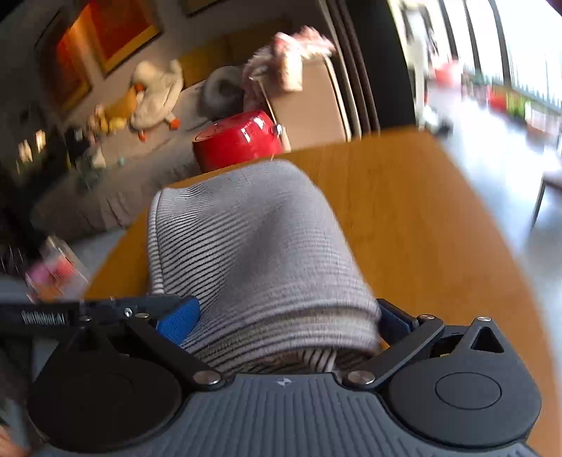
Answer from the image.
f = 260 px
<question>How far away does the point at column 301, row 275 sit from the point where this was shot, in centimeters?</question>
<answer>11.0 cm</answer>
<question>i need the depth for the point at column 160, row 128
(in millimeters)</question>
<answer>1542 mm</answer>
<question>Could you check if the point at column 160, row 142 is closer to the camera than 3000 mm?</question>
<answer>Yes</answer>
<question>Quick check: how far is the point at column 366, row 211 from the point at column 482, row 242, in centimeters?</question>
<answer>11.9 cm</answer>
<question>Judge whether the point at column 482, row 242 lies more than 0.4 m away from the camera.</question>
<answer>No</answer>
